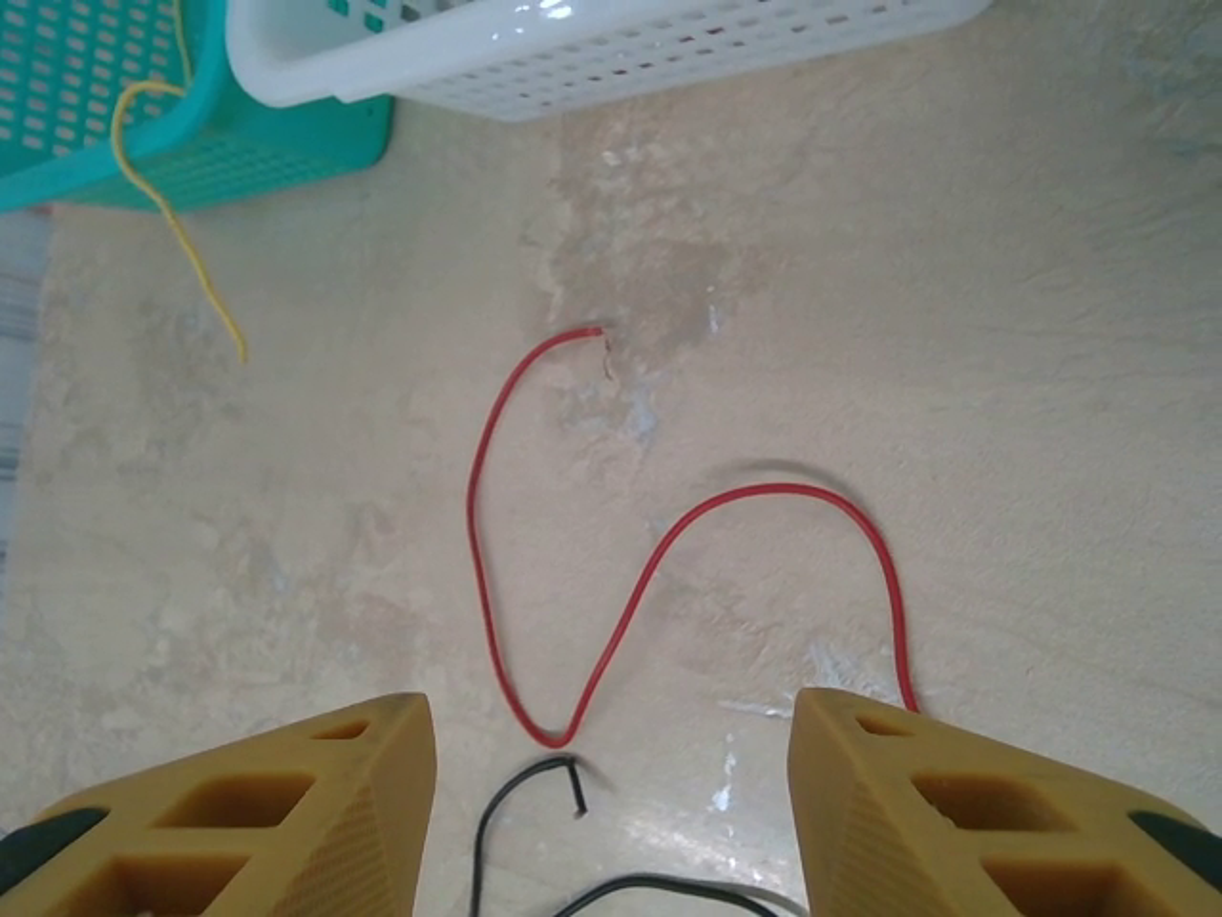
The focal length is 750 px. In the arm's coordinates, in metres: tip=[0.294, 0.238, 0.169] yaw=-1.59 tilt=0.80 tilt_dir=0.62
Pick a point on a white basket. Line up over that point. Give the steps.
White basket: at (499, 58)
Going straight down, the gripper lands at: (889, 634)
Offset right in the image ~ -0.066 m
Offset up in the image ~ 0.149 m
Image right, in the arm's axes = (cos(yaw), sin(yaw)) = (cos(-1.59), sin(-1.59)) = (-0.019, -1.000)
Image up, in the arm's axes = (-sin(yaw), cos(yaw)) = (1.000, -0.019)
Move = offset right * image right + offset up * image up = -0.066 * (-0.019, -1.000) + 0.149 * (1.000, -0.019) = (0.150, 0.063) m
Target = tip + move = (0.294, 0.238) + (0.150, 0.063) = (0.444, 0.301) m
Length of the move = sqrt(0.150**2 + 0.063**2) = 0.163 m
Lined up already (within 0.02 m)? 0.163 >= 0.02, so no
